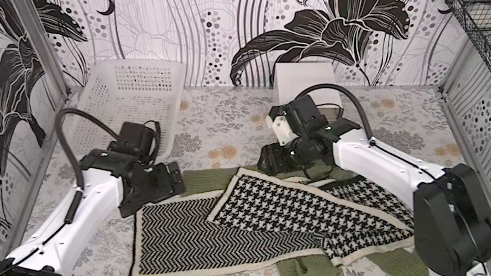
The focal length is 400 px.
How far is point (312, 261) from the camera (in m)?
0.86
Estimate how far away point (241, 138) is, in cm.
111.5
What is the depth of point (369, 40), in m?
1.15
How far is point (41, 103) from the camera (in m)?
1.16
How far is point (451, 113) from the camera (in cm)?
122.5
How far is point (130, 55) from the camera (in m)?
1.18
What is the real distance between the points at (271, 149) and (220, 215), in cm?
21.3
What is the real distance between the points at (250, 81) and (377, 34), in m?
0.39
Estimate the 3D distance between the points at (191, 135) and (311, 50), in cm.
42.6
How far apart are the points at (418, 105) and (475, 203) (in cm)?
71.9
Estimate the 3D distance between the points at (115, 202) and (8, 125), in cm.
55.9
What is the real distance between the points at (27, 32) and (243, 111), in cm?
61.8
